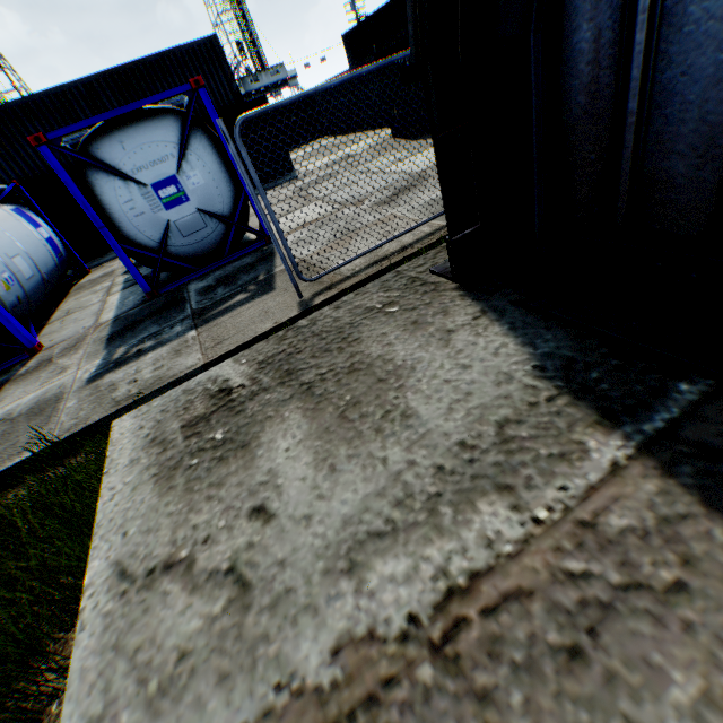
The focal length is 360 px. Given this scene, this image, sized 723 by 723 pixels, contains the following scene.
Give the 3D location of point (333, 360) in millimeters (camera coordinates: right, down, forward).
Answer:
(-211, -4, 2756)

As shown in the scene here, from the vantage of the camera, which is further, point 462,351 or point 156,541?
point 462,351

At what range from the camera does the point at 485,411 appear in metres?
1.94

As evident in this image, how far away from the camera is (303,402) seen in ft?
8.13

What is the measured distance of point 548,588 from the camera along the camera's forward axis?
1.26 metres

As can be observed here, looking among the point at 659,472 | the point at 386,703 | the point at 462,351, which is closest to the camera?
the point at 386,703

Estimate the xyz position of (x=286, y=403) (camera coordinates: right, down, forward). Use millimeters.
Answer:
(-525, 296, 2527)

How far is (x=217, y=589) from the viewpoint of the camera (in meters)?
1.63

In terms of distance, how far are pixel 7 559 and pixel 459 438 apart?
12.2 feet

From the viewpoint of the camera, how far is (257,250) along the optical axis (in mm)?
7930

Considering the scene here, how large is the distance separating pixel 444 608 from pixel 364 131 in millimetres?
24344

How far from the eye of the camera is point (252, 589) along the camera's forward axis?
158cm

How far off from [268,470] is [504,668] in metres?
1.42

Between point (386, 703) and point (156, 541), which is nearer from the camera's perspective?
point (386, 703)

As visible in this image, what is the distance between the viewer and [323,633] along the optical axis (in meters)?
1.36

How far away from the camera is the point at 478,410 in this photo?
6.42 ft

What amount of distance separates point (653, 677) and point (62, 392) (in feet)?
21.7

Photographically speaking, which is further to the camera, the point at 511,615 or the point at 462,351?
the point at 462,351

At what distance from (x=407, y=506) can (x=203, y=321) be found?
4947 mm

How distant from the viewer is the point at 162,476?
2.34m

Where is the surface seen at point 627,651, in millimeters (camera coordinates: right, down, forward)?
(795, 866, 1080)

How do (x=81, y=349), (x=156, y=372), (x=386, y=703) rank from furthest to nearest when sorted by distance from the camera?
1. (x=81, y=349)
2. (x=156, y=372)
3. (x=386, y=703)

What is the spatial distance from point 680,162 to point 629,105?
362 mm
